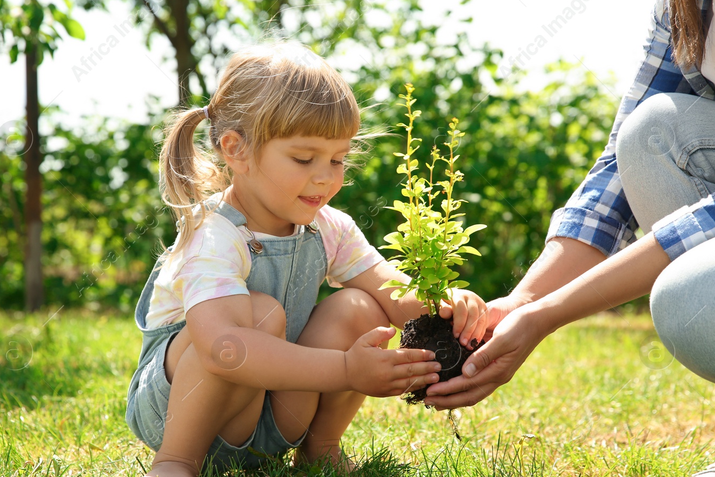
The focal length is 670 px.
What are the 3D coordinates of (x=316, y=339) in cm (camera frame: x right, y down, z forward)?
(-12, 30, 196)

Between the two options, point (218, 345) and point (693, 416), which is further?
point (693, 416)

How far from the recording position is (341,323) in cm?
198

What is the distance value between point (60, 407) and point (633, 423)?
7.60ft

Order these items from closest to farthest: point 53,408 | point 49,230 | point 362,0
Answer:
point 53,408
point 49,230
point 362,0

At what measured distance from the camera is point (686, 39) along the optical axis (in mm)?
2063

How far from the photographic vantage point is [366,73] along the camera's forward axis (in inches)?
240

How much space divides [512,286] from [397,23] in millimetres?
3177

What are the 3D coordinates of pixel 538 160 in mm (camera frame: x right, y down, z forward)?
(1551, -672, 5841)

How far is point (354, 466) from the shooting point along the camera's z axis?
1971 mm

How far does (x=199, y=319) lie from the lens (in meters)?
1.76

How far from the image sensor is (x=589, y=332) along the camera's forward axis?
5122 mm

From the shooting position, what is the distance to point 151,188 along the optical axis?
7006mm

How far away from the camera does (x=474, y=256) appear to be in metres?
6.04

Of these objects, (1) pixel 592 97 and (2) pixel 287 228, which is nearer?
(2) pixel 287 228

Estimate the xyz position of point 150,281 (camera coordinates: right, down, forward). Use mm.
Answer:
(-718, 150, 2303)

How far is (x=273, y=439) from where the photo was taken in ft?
6.70

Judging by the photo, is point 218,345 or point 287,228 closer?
point 218,345

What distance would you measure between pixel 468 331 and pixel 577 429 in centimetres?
96

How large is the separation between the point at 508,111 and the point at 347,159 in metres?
4.25

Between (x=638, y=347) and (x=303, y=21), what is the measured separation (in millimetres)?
8959

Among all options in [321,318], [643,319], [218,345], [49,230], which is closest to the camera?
[218,345]

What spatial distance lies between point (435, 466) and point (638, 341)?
120 inches
